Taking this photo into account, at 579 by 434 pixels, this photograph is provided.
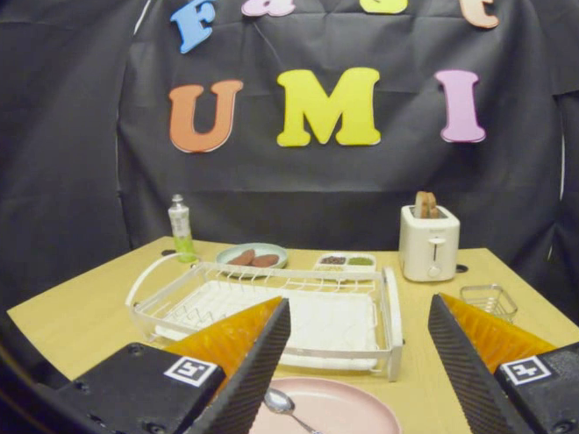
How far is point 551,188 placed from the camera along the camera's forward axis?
0.695 metres

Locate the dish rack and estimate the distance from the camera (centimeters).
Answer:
[331, 320], 44.8 centimeters

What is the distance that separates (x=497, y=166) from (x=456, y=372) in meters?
0.982

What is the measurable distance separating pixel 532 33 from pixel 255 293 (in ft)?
4.671

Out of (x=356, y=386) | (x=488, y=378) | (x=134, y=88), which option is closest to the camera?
(x=488, y=378)

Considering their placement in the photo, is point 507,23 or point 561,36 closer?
point 561,36

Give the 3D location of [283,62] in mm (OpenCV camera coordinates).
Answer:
(-55, -626, 878)

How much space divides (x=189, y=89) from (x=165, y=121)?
0.548ft

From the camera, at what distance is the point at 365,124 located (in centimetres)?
86.7

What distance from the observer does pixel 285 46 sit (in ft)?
2.826

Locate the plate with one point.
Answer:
(327,431)

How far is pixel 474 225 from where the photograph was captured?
0.838 m

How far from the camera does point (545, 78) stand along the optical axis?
0.599 m

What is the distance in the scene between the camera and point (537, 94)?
634mm

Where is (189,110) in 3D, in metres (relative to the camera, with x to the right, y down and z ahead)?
(-0.412, -0.443, 0.970)

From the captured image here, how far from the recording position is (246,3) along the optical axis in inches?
32.95

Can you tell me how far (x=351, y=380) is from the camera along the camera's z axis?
0.980 feet

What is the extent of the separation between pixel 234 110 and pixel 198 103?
16.4 centimetres

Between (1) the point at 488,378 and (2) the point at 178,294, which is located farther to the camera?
(2) the point at 178,294
